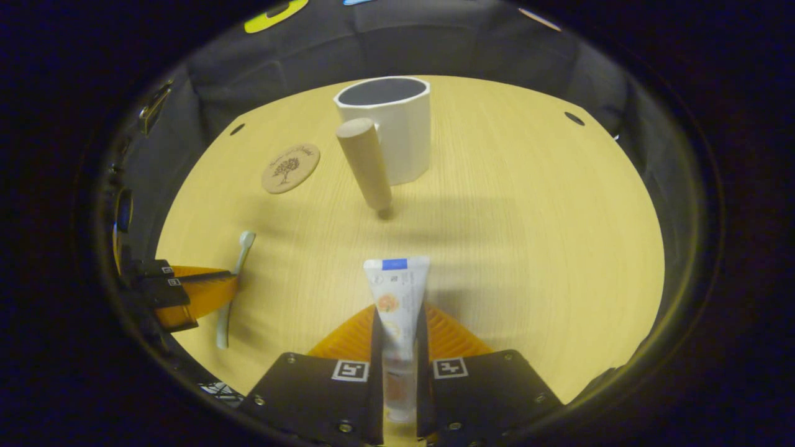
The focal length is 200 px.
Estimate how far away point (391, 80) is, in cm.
12.6
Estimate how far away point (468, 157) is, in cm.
19.0
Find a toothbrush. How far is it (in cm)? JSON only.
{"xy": [242, 258], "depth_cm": 16.5}
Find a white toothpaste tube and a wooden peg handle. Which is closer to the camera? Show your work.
White toothpaste tube: at (397, 292), depth ≈ 12.7 cm
Wooden peg handle: at (366, 165), depth ≈ 10.5 cm
Depths: 10.5 < 12.7
Closer to the camera: wooden peg handle
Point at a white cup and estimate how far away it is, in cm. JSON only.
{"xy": [390, 136], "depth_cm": 12.8}
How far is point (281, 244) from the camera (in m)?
0.168
